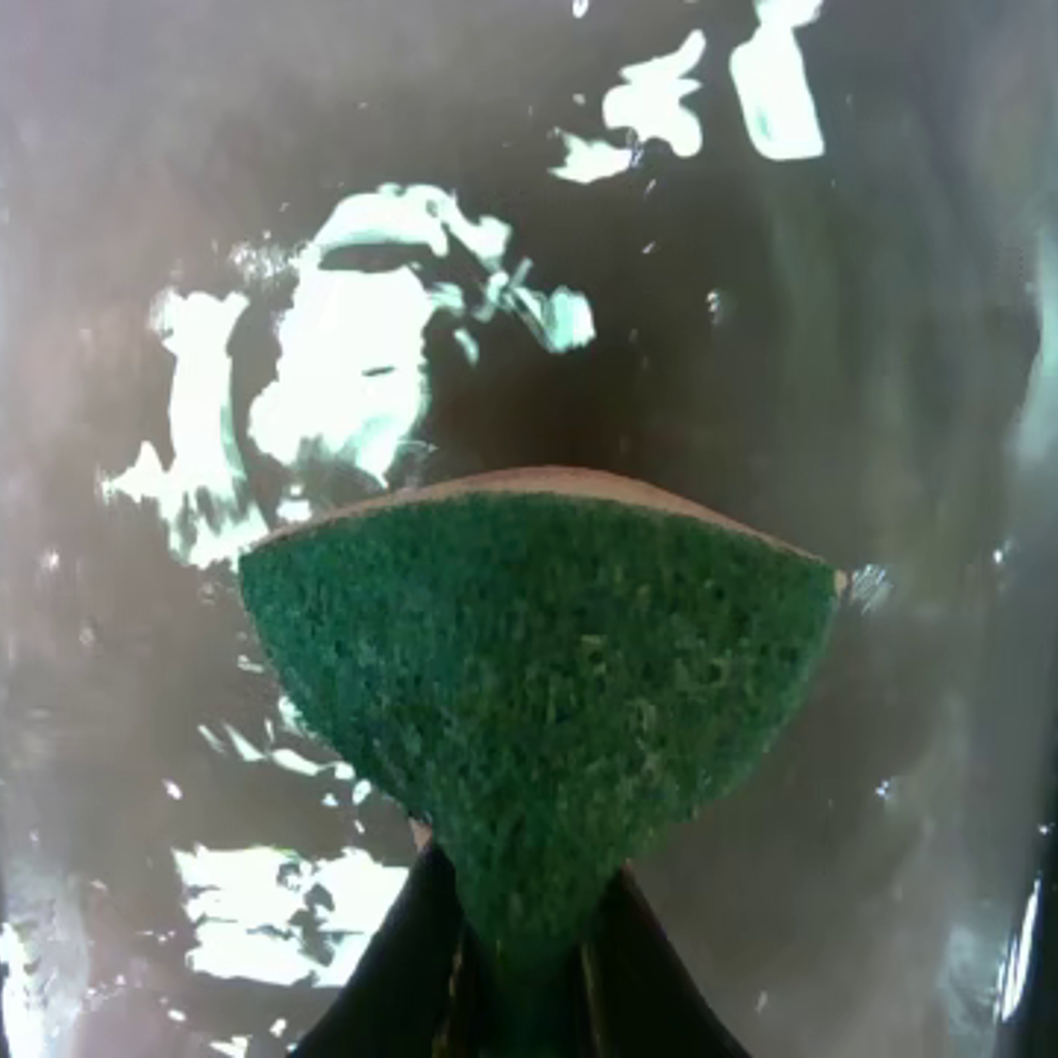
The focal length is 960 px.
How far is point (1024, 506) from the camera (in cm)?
13.8
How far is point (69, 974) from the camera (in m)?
0.160
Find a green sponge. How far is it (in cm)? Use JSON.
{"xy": [542, 648], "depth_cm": 7.8}
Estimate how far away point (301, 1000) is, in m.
0.161
